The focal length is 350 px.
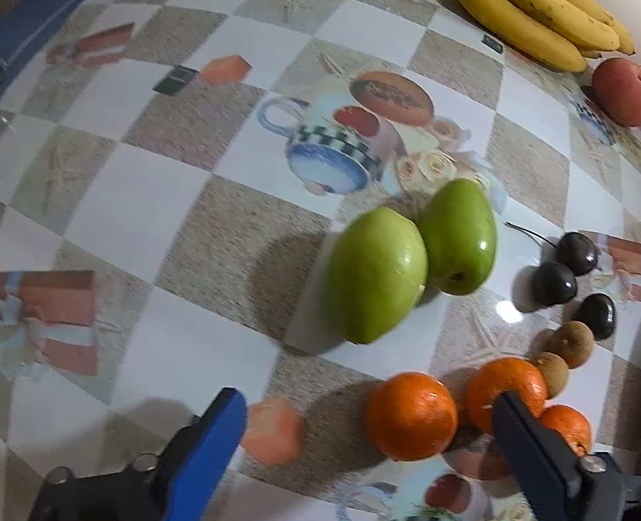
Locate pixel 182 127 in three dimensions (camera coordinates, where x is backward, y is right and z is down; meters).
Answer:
(-0.173, -0.078, -0.075)

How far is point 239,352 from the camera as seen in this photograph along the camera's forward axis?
143 mm

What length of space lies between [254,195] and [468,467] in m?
0.17

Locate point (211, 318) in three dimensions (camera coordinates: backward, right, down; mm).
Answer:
(-146, -49, 25)

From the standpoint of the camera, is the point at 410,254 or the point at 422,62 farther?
the point at 422,62

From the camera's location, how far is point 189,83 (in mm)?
182

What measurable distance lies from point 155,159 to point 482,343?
0.20m

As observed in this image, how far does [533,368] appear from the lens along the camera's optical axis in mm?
125

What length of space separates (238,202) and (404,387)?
0.11 m

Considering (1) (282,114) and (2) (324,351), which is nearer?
(2) (324,351)

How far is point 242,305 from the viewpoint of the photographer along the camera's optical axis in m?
0.15

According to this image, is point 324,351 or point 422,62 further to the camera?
point 422,62

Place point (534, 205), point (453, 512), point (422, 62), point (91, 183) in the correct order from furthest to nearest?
point (422, 62) → point (534, 205) → point (91, 183) → point (453, 512)

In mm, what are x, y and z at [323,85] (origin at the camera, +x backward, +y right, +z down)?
(-189, -1, -105)

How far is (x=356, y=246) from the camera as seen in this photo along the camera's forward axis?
12.7cm

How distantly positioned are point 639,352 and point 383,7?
330 millimetres

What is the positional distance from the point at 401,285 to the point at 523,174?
0.13 m

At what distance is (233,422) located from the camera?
0.10 meters

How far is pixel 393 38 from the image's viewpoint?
0.680 feet

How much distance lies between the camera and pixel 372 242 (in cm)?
12.6

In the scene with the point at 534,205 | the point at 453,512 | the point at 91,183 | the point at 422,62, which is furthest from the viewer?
the point at 422,62

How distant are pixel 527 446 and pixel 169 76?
256 mm

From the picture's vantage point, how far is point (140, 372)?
0.444 ft
